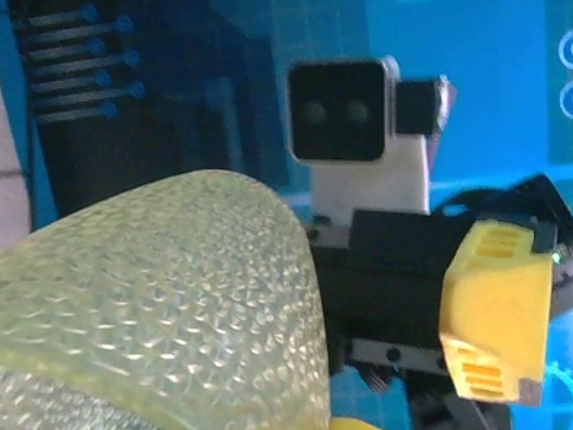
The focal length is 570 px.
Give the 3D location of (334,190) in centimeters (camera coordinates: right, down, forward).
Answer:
(2.1, -1.0, 24.1)

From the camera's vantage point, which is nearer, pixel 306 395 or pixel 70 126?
pixel 306 395

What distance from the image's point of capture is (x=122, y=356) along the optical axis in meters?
0.06

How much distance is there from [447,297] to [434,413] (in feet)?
0.60

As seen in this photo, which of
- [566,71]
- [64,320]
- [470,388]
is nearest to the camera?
[64,320]

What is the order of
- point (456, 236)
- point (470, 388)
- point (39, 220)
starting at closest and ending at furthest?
1. point (470, 388)
2. point (456, 236)
3. point (39, 220)

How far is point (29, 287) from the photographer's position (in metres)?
0.07

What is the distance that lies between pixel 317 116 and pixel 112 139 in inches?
20.80

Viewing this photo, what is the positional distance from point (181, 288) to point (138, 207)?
3.2 cm

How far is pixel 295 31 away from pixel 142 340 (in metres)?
0.62

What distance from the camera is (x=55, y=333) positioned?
0.198 feet

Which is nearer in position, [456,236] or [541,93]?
[456,236]

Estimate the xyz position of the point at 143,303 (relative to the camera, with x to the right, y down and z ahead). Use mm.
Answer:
(-17, 11, 69)

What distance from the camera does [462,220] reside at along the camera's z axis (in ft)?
0.69

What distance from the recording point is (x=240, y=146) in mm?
683

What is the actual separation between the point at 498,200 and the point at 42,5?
0.61m

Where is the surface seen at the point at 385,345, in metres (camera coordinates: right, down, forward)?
(0.039, 0.052, 0.220)

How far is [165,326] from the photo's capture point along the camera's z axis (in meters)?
0.07

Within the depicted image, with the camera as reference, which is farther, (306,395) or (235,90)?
(235,90)

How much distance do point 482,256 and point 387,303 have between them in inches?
2.64

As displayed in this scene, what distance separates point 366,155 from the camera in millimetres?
225

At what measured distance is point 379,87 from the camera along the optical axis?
0.22m

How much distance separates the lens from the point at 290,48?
0.65m
